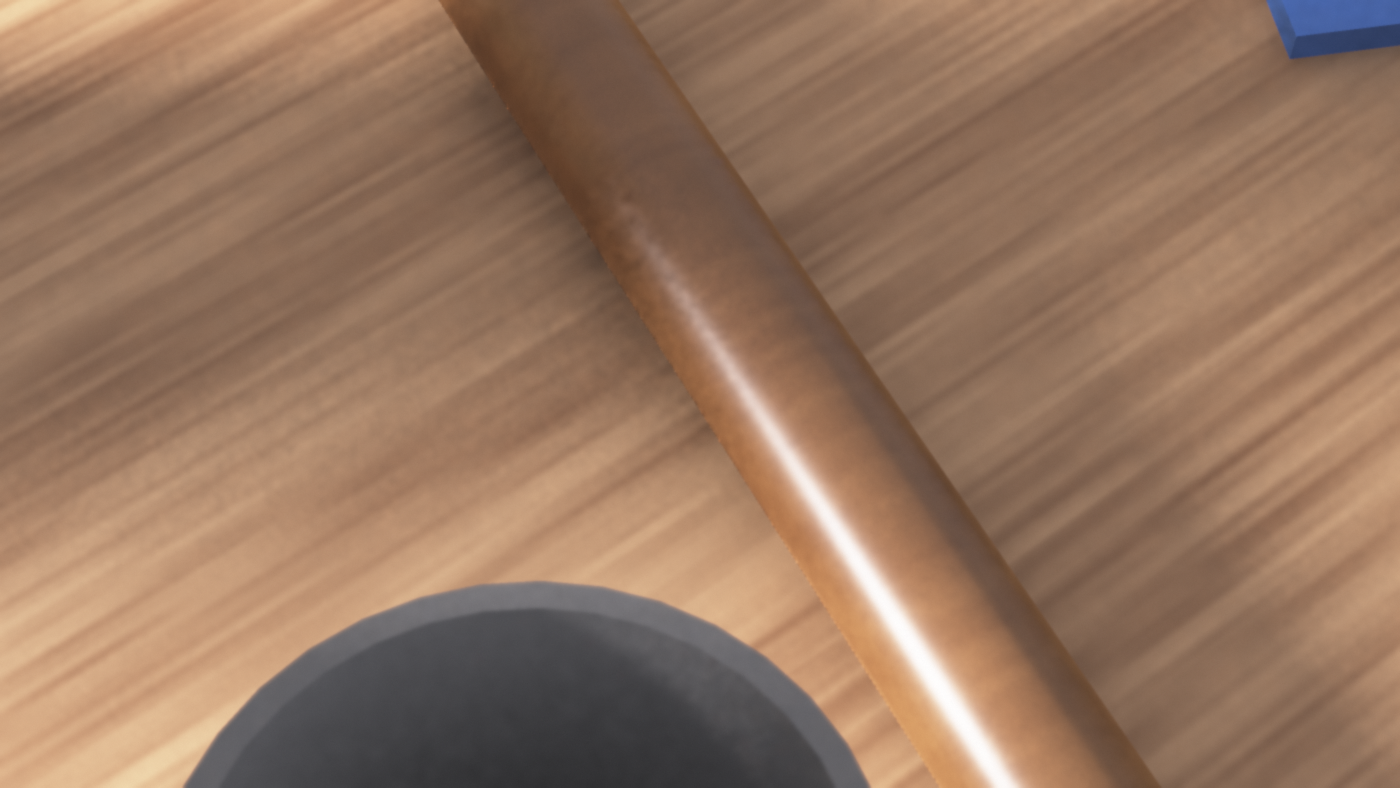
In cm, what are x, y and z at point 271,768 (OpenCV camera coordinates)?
(-4.1, 3.6, 24.5)

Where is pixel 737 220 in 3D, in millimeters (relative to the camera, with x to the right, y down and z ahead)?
(6, -26, 387)

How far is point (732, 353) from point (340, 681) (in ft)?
0.455

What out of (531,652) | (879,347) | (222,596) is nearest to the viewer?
(531,652)

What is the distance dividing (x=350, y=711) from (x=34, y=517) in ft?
0.493

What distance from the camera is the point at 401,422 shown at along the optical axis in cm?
39.6

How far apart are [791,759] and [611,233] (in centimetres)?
16.1

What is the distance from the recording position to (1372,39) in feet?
1.440

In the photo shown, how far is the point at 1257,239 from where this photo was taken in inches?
16.44

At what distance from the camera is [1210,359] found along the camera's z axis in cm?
40.4

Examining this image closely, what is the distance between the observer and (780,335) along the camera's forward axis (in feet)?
1.229

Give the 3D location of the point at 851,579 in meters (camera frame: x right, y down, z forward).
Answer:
(0.021, 0.026, 0.357)

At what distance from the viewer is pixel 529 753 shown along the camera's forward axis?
0.879ft

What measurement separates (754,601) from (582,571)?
0.026 metres

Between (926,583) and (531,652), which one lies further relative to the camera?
(926,583)

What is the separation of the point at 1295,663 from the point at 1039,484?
46 millimetres

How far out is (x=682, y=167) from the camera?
0.392 m

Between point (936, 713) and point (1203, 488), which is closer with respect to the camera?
point (936, 713)

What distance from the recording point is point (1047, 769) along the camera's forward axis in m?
0.336

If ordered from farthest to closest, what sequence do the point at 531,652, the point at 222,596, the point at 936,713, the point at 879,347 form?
the point at 879,347 > the point at 222,596 > the point at 936,713 > the point at 531,652

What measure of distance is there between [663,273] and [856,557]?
5.6 cm

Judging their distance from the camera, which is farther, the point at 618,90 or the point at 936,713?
the point at 618,90

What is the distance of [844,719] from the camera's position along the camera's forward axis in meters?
0.368
